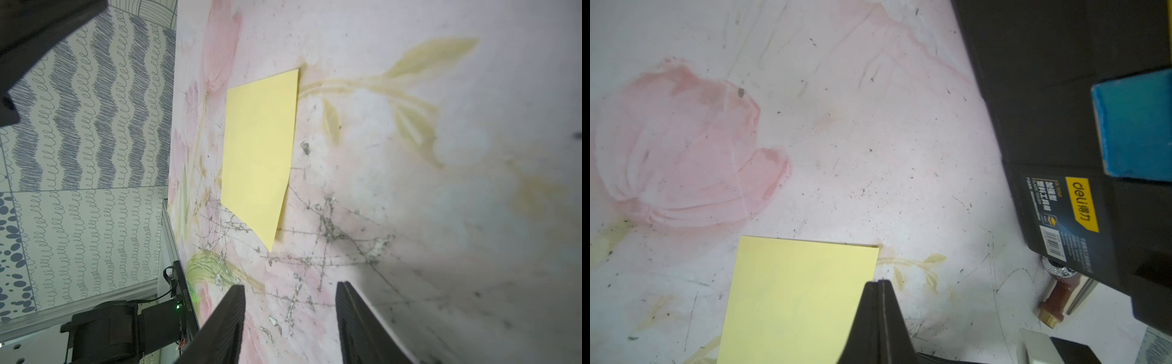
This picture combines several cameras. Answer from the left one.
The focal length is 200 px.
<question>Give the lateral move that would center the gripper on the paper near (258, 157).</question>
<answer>left: 2.7 cm</answer>
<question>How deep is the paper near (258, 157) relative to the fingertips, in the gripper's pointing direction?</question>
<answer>roughly 10.1 cm</answer>
